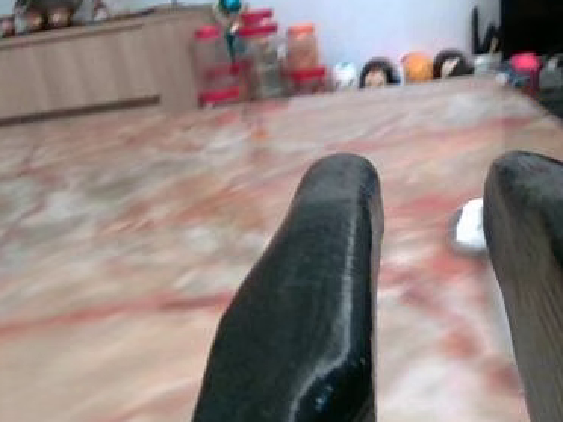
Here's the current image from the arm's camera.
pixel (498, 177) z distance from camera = 3.6 inches
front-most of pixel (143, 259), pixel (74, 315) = pixel (74, 315)
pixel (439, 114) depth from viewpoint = 34.2 inches
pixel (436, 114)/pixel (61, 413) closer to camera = pixel (61, 413)
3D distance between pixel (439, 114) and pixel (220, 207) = 16.6 inches
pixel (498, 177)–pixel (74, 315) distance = 14.9 inches
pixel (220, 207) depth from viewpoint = 23.2 inches
